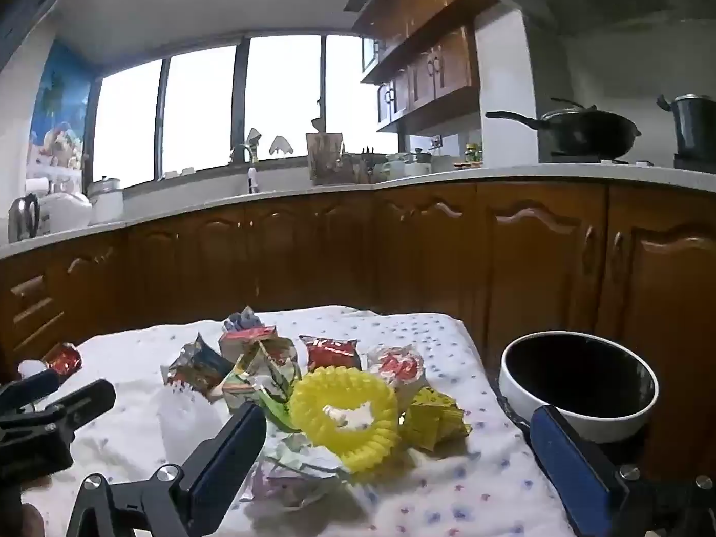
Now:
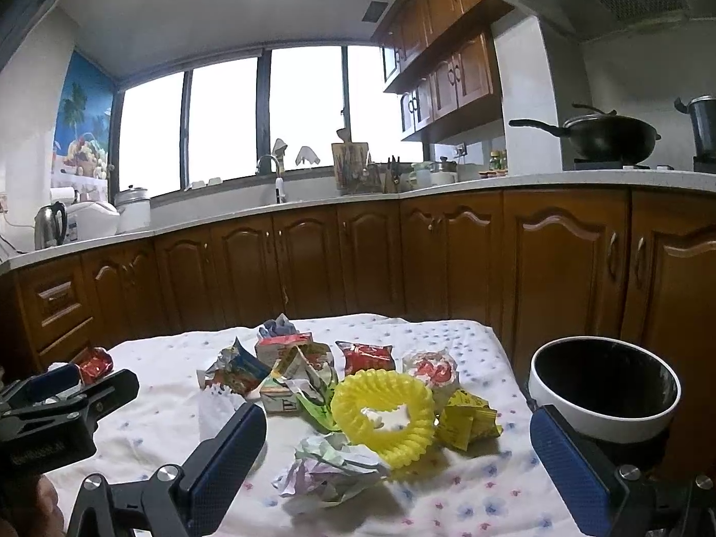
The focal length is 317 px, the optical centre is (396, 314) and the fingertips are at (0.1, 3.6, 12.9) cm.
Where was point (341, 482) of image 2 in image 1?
[300, 486]
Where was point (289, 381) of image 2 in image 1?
[251, 377]
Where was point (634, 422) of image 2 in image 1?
[613, 422]
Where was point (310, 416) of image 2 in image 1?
[272, 414]
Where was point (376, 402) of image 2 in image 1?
[337, 400]
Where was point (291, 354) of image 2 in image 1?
[253, 349]
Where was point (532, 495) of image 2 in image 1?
[503, 499]
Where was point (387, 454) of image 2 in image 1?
[350, 456]
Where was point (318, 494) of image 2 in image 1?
[278, 498]
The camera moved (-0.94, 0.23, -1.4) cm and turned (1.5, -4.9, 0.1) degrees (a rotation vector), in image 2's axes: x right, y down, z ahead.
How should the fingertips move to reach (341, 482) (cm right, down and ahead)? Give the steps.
Match in image 1: (300, 486)
Lens distortion: too large to triangulate
Estimated depth ≈ 19.2 cm
Right of the camera ≈ -3.8 cm
Down from the camera ≈ 11.4 cm
Offset = (right, down, depth) − fingertips = (-3.8, 11.4, 19.2) − (0.1, 3.6, 12.9) = (-3.9, 7.8, 6.3) cm
Between the fingers? no
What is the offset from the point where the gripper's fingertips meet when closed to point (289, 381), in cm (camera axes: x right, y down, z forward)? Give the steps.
Match in image 1: (251, 377)
Lens distortion: too large to triangulate
Estimated depth ≈ 34.2 cm
Right of the camera ≈ -12.3 cm
Down from the camera ≈ 7.6 cm
Offset = (right, down, depth) − fingertips = (-12.3, 7.6, 34.2) − (0.1, 3.6, 12.9) = (-12.4, 4.0, 21.3) cm
Between the fingers? no
